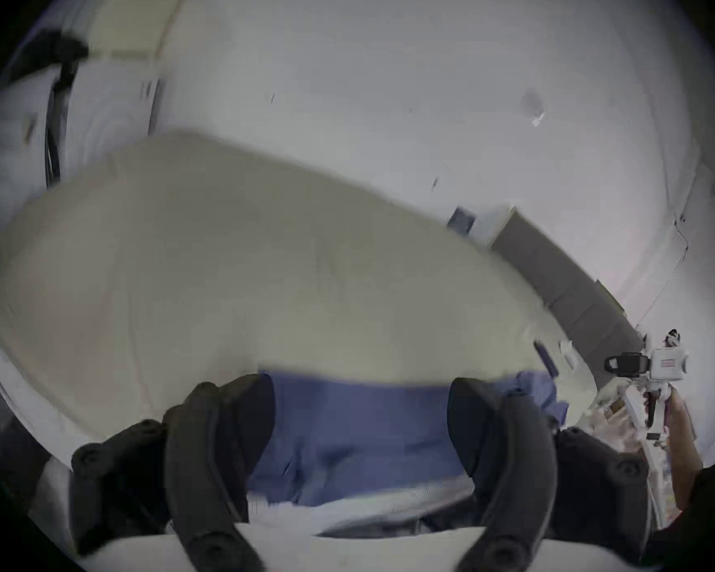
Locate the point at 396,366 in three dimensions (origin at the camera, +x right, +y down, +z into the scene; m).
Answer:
(0.067, 0.139, 0.383)

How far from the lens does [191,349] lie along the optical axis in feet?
0.812

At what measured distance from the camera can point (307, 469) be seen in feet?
0.675

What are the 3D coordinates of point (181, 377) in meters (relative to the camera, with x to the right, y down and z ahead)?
(-0.212, 0.112, 0.216)

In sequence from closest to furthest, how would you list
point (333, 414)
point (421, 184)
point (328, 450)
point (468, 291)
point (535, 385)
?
point (328, 450), point (333, 414), point (535, 385), point (468, 291), point (421, 184)

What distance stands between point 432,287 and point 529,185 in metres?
1.320

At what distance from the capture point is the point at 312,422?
25.4cm

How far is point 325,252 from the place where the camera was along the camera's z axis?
53.3 centimetres

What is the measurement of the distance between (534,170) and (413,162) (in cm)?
91.2

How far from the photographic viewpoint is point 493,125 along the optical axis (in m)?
0.964

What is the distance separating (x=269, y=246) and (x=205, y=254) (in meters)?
0.134

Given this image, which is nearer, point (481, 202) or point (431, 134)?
point (431, 134)

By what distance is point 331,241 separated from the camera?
0.582m

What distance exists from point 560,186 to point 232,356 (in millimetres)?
2132

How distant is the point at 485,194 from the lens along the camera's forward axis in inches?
49.77

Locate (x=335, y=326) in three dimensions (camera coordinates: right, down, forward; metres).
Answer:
(-0.038, 0.068, 0.390)

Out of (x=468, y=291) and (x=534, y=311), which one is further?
(x=534, y=311)

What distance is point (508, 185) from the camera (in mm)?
1220

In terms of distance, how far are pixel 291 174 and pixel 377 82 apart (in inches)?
24.14

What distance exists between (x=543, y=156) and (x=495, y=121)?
49.0 cm

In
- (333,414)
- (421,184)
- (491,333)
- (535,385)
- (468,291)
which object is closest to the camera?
(333,414)

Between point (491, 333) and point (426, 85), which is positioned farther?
point (426, 85)

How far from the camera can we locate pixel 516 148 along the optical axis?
105.2 centimetres
